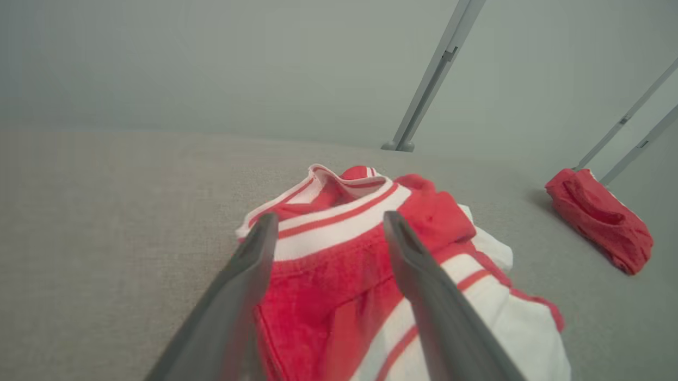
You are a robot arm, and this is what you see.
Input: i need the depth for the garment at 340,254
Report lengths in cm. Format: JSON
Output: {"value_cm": 10.8}
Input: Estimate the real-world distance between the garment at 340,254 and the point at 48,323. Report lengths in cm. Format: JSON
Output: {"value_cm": 14.3}
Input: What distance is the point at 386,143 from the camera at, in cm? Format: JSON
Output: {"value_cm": 75.6}
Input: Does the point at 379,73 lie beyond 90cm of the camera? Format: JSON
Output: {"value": false}
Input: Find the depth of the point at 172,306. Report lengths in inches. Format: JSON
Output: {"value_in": 5.4}
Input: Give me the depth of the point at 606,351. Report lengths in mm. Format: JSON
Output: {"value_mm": 207}
